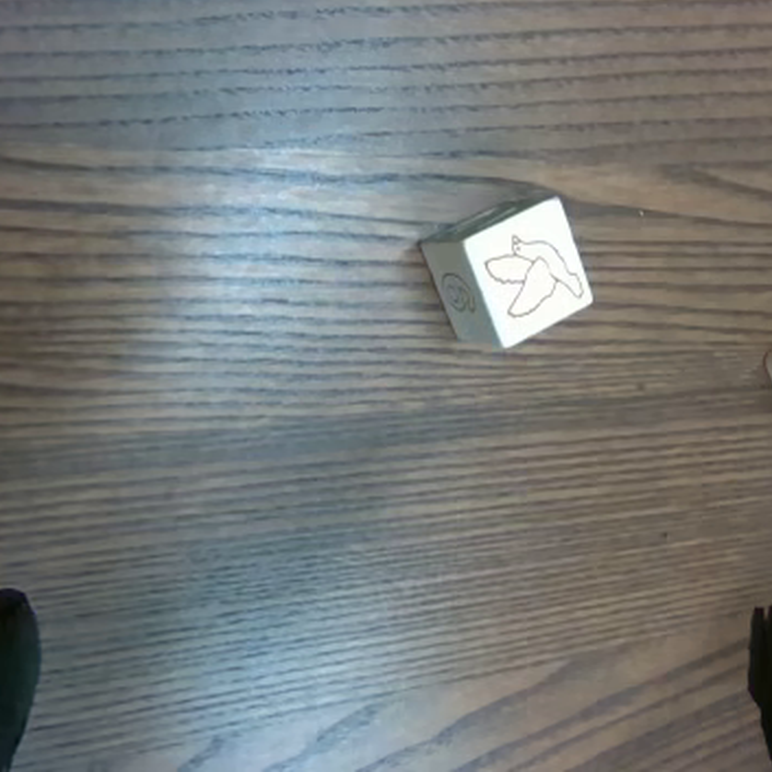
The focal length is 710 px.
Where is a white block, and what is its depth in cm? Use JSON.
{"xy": [501, 259], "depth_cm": 17.8}
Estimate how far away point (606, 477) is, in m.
0.24
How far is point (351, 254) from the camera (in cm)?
19.6
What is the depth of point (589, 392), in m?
0.23
